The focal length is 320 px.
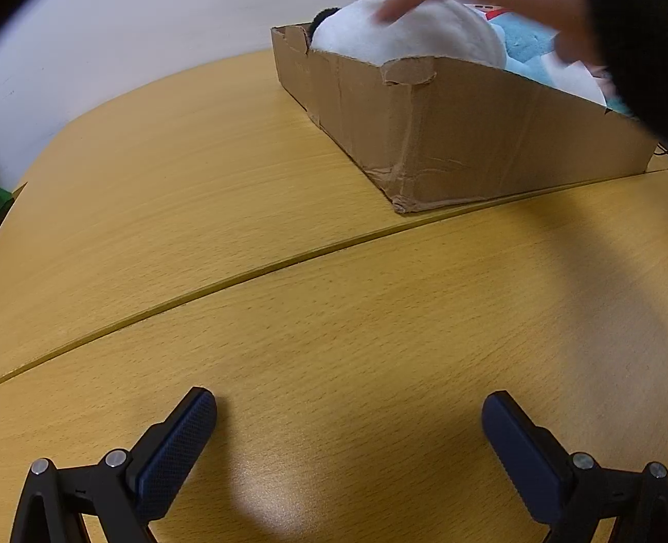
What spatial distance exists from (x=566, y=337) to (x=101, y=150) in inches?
20.11

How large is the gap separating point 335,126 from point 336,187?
0.051 m

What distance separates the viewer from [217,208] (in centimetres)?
20.1

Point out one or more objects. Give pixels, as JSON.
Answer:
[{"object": "white plush", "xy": [408, 32]}, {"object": "cardboard box", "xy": [448, 132]}]

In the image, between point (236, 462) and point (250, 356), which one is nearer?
point (236, 462)

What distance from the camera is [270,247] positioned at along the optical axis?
17.4 cm

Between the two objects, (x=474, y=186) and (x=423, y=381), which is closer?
(x=423, y=381)

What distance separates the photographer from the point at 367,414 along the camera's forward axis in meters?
0.112

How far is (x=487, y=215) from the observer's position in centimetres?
18.8

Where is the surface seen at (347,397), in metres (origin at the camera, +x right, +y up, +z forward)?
(0.005, -0.049, 0.117)

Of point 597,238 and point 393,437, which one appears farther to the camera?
point 597,238

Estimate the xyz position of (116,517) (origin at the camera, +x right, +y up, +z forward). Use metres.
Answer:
(-0.047, -0.050, 0.039)

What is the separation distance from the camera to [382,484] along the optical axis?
93 mm

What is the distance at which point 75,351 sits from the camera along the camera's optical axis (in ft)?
0.425

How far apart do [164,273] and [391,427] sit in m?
0.145

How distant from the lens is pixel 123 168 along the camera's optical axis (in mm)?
264

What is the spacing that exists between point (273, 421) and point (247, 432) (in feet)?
0.038

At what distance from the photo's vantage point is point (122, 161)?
0.276m
